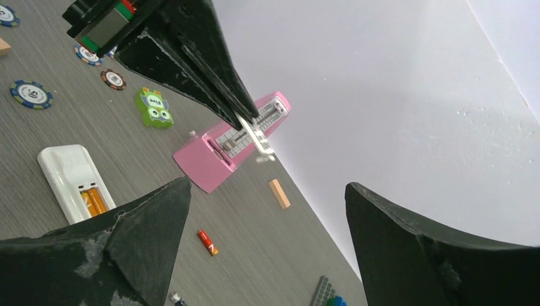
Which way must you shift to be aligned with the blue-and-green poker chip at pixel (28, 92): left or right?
left
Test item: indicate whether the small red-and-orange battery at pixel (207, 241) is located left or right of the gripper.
left
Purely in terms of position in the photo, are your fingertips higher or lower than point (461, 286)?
higher
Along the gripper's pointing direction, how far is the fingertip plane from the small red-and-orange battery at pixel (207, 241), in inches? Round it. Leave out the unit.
3
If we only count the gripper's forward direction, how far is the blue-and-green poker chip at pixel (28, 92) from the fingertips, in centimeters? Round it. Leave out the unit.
18
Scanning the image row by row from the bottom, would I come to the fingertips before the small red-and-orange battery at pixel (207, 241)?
no
